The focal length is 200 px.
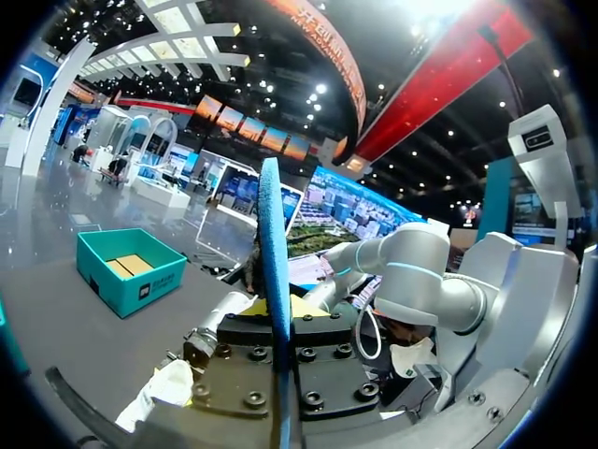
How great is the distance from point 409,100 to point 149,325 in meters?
5.26

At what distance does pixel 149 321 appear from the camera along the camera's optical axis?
43.8 centimetres

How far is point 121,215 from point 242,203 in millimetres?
4357

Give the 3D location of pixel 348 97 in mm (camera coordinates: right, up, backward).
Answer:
(1424, 3065, -4008)

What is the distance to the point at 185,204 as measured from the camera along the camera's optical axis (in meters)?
5.03

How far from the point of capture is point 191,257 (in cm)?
285.7

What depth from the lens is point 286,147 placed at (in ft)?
22.50

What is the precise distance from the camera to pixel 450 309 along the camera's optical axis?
0.25 m

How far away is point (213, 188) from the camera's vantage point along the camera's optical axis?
21.540ft

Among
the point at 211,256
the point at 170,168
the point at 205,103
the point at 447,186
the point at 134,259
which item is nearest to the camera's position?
the point at 134,259

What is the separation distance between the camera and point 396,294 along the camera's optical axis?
295 millimetres

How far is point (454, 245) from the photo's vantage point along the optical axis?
5.24 metres

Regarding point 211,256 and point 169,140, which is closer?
point 211,256

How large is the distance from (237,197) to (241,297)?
6376 mm

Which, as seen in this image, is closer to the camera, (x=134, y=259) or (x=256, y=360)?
(x=256, y=360)

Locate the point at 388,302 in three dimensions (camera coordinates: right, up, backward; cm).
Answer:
(17.4, -14.3, -30.3)

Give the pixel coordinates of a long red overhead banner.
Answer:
(439, 84)

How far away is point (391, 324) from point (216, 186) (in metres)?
6.41
